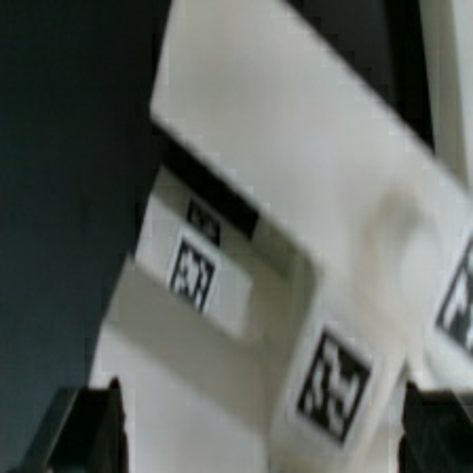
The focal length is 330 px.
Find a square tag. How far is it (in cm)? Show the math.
Location: (334, 387)
Opposite edges: (307, 378), (361, 397)
Apparent span = √((361 - 307)² + (397 - 378)²) = 57 px
Physical span ≈ 1.9 cm
Depth = focal length × physical span / apparent span = 330 × 1.9 / 57 = 11.0 cm
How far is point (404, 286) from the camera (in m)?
0.089
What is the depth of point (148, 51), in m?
0.186
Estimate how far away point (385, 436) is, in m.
0.120
